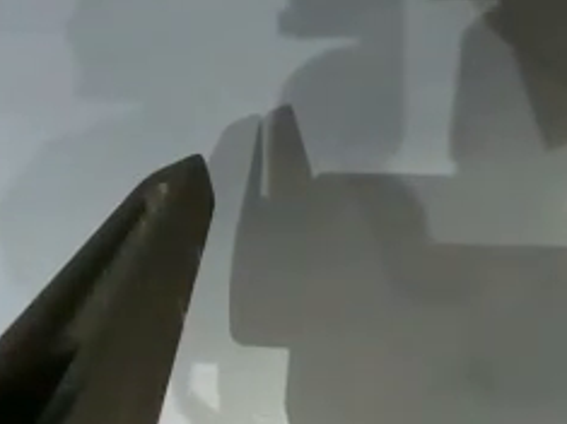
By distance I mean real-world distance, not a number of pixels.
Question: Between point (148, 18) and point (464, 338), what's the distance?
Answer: 0.097 meters

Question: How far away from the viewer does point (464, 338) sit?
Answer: 0.155 meters

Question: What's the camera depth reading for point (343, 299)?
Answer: 0.163 meters

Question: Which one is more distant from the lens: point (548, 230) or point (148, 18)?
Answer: point (148, 18)

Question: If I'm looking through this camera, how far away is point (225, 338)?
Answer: 0.169 meters

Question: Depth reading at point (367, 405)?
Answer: 0.159 meters

